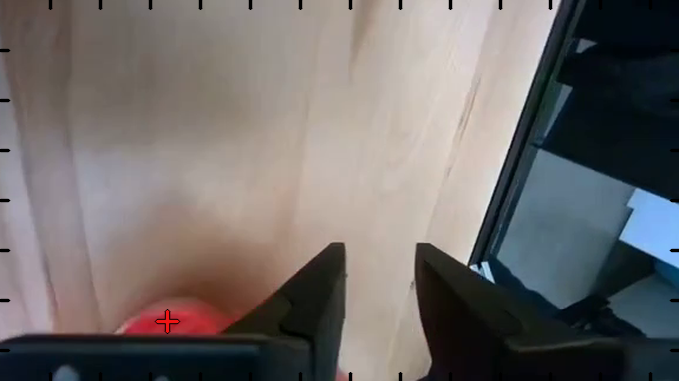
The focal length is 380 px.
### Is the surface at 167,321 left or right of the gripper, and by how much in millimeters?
left 83 millimetres

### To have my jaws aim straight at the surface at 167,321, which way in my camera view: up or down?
down

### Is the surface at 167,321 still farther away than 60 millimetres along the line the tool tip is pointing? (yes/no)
no

